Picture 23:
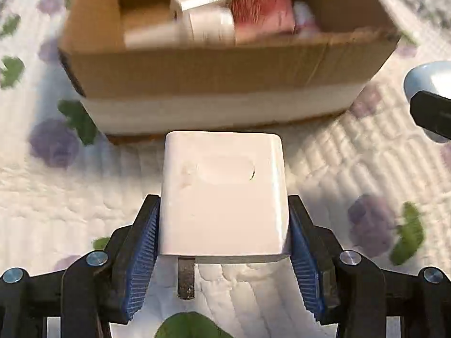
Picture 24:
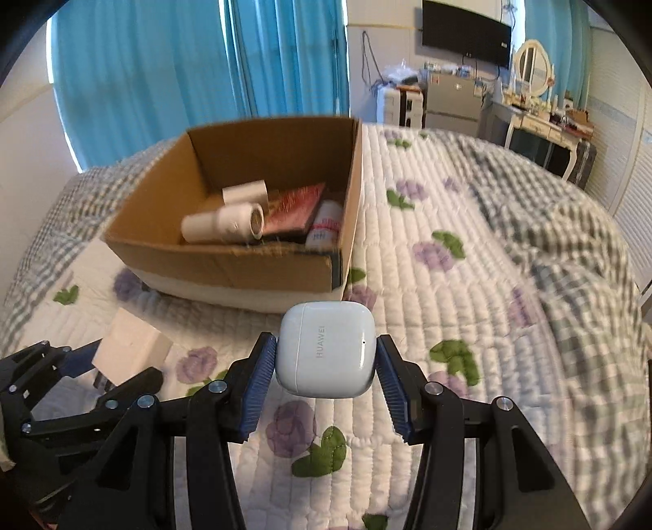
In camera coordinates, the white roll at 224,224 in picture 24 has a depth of 240 millimeters.
